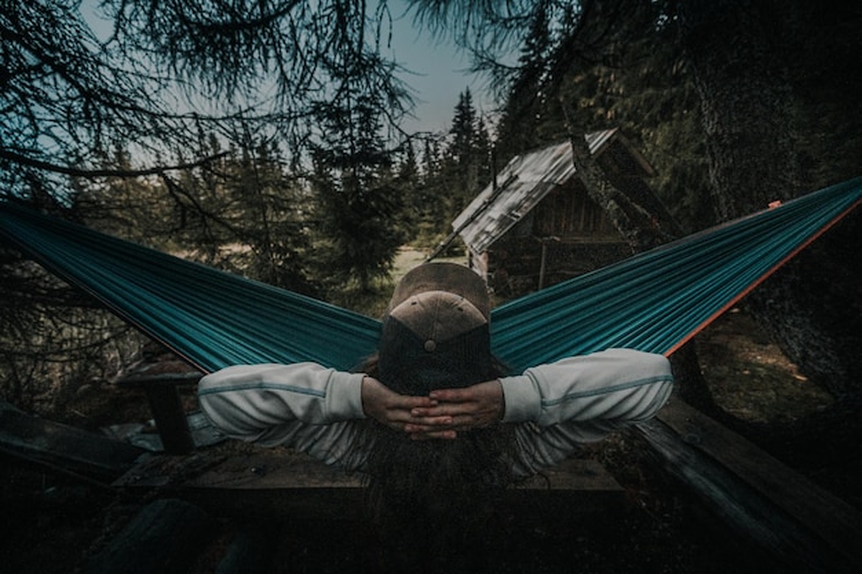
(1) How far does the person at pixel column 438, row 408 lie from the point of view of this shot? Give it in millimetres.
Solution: 650 millimetres
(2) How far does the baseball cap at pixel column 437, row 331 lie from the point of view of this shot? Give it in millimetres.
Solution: 665 millimetres
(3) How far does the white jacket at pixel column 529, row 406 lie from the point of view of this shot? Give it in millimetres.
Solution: 661 millimetres
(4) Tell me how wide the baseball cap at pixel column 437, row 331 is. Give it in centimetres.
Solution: 18.7 centimetres
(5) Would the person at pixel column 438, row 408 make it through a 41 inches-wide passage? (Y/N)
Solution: Y
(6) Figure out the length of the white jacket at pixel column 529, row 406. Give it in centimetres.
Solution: 78.5 centimetres
